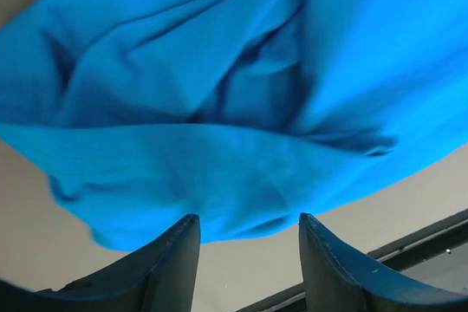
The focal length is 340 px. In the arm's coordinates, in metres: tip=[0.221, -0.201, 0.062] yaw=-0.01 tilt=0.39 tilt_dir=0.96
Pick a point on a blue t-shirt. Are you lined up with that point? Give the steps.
Blue t-shirt: pixel (246, 99)
Going straight down, the gripper lands at: (232, 175)
Offset right in the picture ≈ 0.010 m
Offset up in the picture ≈ 0.040 m
Picture right, in the arm's axes = (cos(yaw), sin(yaw)) = (cos(-0.01), sin(-0.01)) = (1.000, -0.010)
Picture up, in the arm's axes = (-sin(yaw), cos(yaw)) = (0.010, 1.000)
Move = offset right × picture right + offset up × picture up = 0.010 × (1.000, -0.010) + 0.040 × (0.010, 1.000) = (0.010, 0.040) m
Goal = tip + move = (0.221, -0.201) + (0.010, 0.040) = (0.231, -0.161) m
Distance to move = √(0.010² + 0.040²) = 0.041 m
Lined up (within 0.02 m)? 0.041 ≥ 0.02, so no
